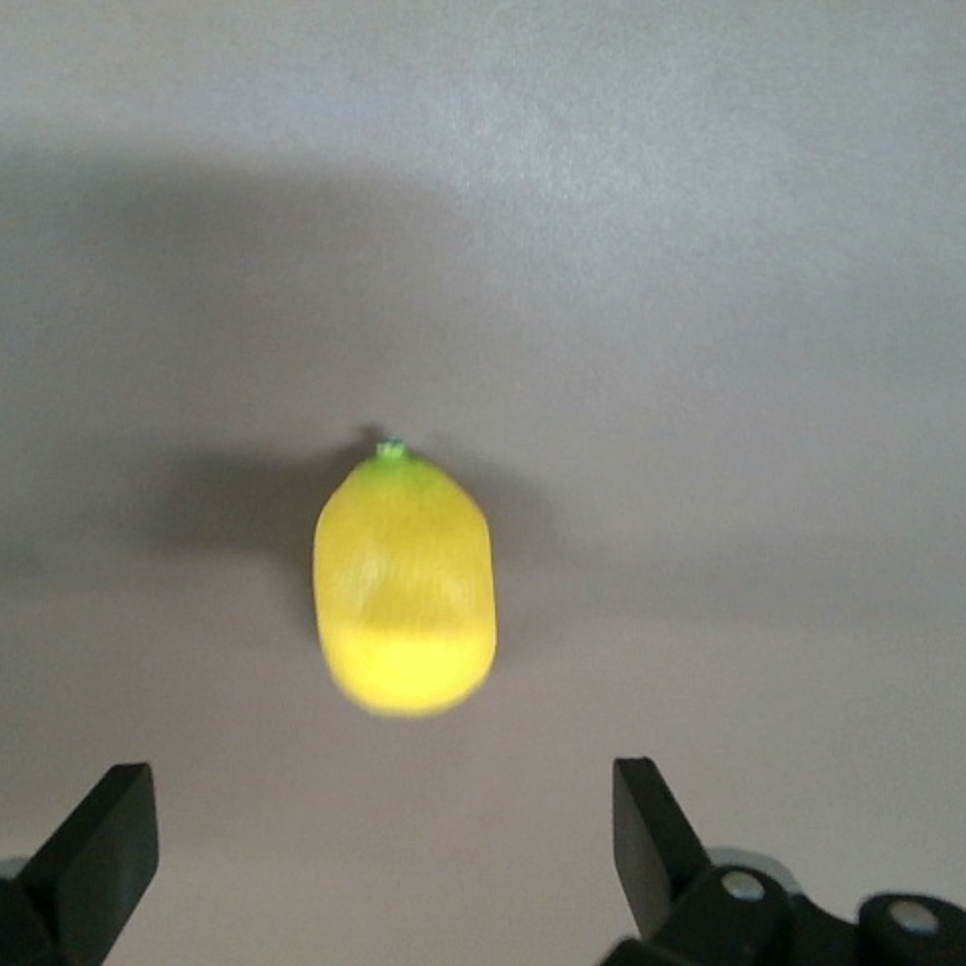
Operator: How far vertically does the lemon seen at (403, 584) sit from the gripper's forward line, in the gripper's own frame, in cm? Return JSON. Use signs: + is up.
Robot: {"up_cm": 2.4}
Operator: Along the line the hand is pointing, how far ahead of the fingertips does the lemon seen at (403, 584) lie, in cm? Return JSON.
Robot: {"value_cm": 6.3}
